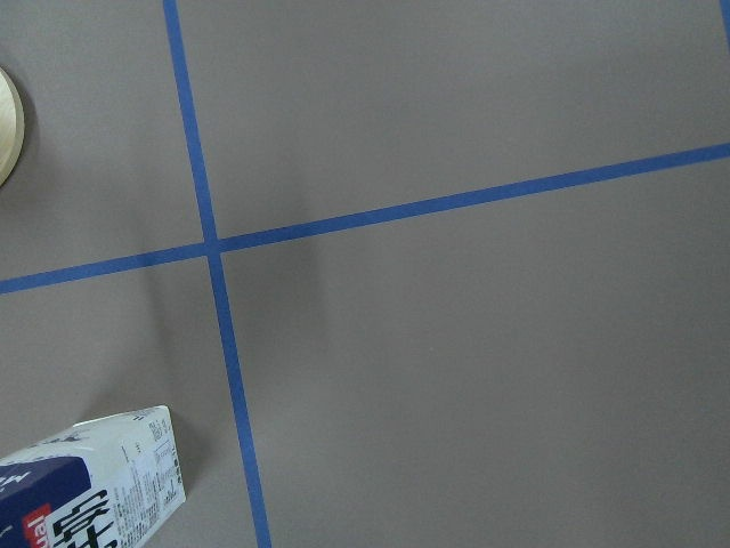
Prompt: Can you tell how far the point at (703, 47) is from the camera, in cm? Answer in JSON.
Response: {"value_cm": 38.4}

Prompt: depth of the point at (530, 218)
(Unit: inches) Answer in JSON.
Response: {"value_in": 15.2}

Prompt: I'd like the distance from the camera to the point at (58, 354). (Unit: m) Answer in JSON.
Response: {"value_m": 0.398}

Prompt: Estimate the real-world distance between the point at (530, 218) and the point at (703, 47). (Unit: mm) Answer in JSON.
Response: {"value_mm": 177}

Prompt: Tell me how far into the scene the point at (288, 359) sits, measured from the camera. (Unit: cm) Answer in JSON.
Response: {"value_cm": 39.2}

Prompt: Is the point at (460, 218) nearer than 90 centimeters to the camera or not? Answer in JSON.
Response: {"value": true}

